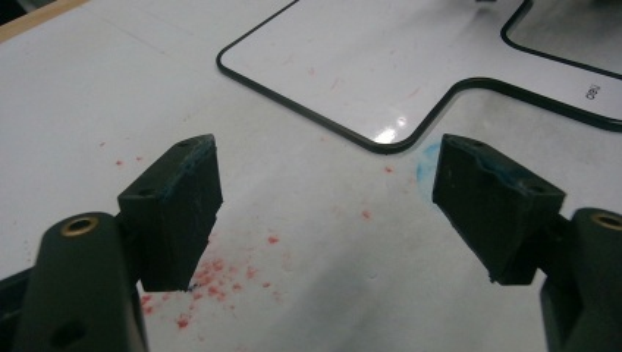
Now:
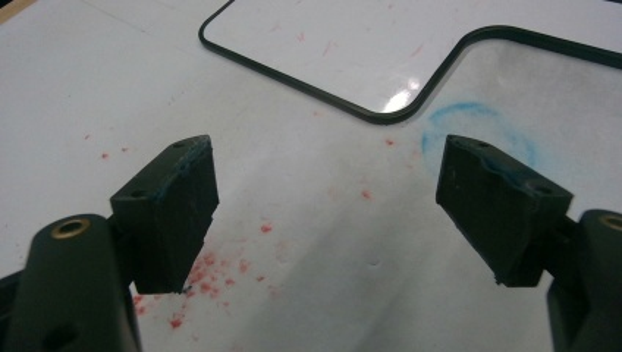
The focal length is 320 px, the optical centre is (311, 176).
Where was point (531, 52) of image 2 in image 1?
[512, 102]
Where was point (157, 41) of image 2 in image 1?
[176, 63]
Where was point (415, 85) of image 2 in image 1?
[412, 122]
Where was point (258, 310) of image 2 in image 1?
[263, 314]
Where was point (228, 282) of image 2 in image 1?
[235, 287]
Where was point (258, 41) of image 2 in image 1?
[272, 72]
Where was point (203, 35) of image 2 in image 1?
[220, 62]
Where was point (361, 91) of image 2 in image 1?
[364, 123]
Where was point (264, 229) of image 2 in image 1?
[271, 240]
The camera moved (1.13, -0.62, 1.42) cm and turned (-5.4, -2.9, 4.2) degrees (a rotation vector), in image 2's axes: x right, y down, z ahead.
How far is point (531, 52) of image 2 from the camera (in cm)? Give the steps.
In image 1: (512, 102)
Lens distortion: small
With the camera's turn undone = (512, 102) rotated by (5.4, 2.9, -4.2) degrees = (534, 50)
Disparity in x = 534 - 531 = 3 px, too small to triangulate
Depth by eye ≈ 15.9 cm
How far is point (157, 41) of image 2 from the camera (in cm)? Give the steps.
In image 1: (176, 63)
Lens distortion: small
With the camera's turn undone = (176, 63) rotated by (5.4, 2.9, -4.2) degrees = (181, 41)
Disparity in x = 181 - 157 = 24 px
Pixels from centre = 181 - 311 = -130 px
Depth = (focal length * move right - pixels from centre * move ahead) / disparity = (320 * 1.13 - (-130) * 1.42) / 24 = (361.6 - (-184.6)) / 24 = 546.2 / 24 = 22.8 cm
